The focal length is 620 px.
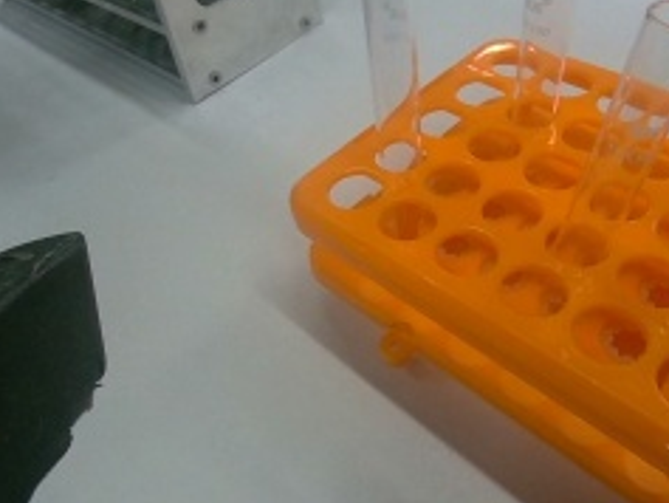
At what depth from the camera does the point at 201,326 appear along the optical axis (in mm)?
235

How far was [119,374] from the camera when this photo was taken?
22.6 cm

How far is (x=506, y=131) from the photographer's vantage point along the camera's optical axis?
0.687ft

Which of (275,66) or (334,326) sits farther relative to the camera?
(275,66)

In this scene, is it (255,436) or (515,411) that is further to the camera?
(255,436)

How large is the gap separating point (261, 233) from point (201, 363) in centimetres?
6.5

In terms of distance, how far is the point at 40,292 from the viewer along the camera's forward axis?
0.073 meters

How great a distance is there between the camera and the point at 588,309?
156mm

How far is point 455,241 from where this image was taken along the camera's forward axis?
0.596 ft

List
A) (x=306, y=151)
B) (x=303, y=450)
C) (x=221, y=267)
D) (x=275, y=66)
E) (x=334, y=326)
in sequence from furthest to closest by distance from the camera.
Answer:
1. (x=275, y=66)
2. (x=306, y=151)
3. (x=221, y=267)
4. (x=334, y=326)
5. (x=303, y=450)

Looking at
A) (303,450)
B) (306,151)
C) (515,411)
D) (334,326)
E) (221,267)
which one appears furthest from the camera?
(306,151)

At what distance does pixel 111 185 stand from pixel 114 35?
115 millimetres

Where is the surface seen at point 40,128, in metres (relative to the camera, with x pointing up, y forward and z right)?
(0.067, 0.343, -0.161)

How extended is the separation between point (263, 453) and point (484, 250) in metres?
0.094

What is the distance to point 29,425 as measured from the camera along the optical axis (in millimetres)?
70

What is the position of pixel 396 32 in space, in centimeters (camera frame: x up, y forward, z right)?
(6.5, 18.1, 1.9)

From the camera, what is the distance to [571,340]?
150mm

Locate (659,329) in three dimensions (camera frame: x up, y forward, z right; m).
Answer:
(-0.019, 0.149, 0.081)

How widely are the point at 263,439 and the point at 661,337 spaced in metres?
0.122

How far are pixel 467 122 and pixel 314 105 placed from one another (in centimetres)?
12.4

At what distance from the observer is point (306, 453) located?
19.4cm

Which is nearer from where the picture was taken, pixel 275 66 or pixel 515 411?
pixel 515 411
